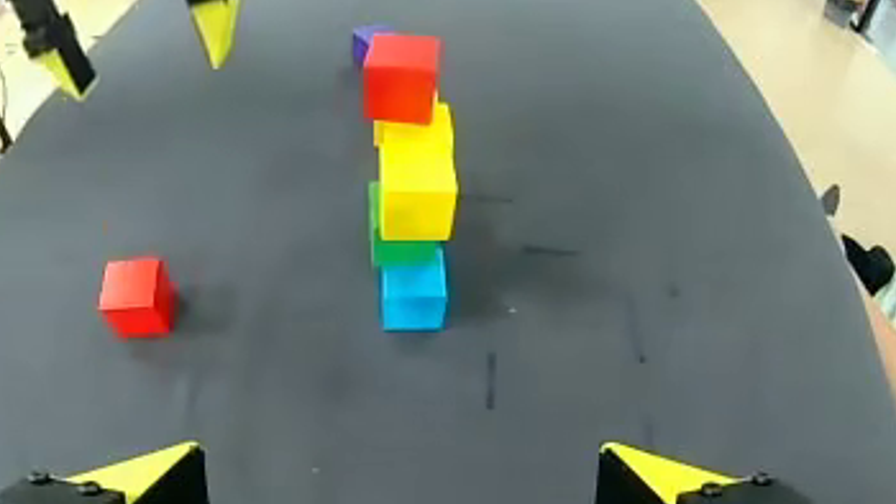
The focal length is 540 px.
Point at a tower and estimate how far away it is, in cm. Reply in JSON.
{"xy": [413, 195], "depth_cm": 21.4}
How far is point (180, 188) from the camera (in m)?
0.32
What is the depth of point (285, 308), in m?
0.28
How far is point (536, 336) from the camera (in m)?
0.28
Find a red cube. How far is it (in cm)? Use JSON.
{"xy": [398, 75], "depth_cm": 21.6}
